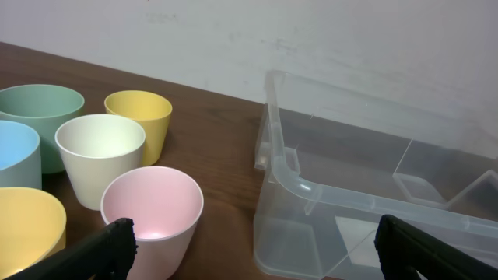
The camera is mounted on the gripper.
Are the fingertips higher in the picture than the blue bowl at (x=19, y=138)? No
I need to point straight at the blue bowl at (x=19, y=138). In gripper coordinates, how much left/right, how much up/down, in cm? Left: 21.3 cm / down: 2.8 cm
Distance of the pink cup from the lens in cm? About 23.8 cm
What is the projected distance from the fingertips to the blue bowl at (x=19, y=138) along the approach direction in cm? About 13.7 cm
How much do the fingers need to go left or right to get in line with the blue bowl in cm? Left: 21.3 cm
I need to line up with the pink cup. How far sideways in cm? Left: 9.2 cm
